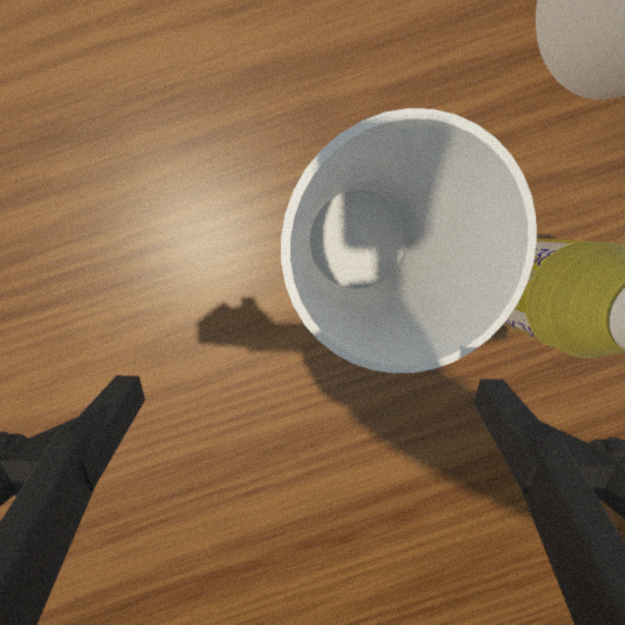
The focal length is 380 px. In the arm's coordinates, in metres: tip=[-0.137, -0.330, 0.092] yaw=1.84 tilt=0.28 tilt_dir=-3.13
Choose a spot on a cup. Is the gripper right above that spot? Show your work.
Cup: pixel (409, 240)
Where the gripper would land: (295, 306)
Offset right in the image ≈ 0.065 m
Offset up in the image ≈ 0.041 m
Image right, in the arm's axes = (cos(yaw), sin(yaw)) = (cos(1.84), sin(1.84)) = (-0.266, 0.964)
Image up, in the arm's axes = (-sin(yaw), cos(yaw)) = (-0.964, -0.266)
Move = offset right · image right + offset up · image up = 0.065 · (-0.266, 0.964) + 0.041 · (-0.964, -0.266) = (-0.057, 0.052) m
Target = tip + move = (-0.137, -0.330) + (-0.057, 0.052) = (-0.194, -0.278) m
Distance to move = √((-0.057)² + 0.052²) = 0.077 m
Lined up (within 0.02 m)? 0.077 ≥ 0.02, so no
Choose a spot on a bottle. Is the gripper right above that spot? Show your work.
Bottle: pixel (575, 298)
Where the gripper would land: (295, 306)
Offset right in the image ≈ 0.106 m
Offset up in the image ≈ 0.023 m
Image right, in the arm's axes = (cos(yaw), sin(yaw)) = (cos(1.84), sin(1.84)) = (-0.266, 0.964)
Image up, in the arm's axes = (-sin(yaw), cos(yaw)) = (-0.964, -0.266)
Move = offset right · image right + offset up · image up = 0.106 · (-0.266, 0.964) + 0.023 · (-0.964, -0.266) = (-0.050, 0.096) m
Target = tip + move = (-0.137, -0.330) + (-0.050, 0.096) = (-0.187, -0.234) m
Distance to move = √((-0.050)² + 0.096²) = 0.108 m
Lined up (within 0.02 m)? 0.108 ≥ 0.02, so no
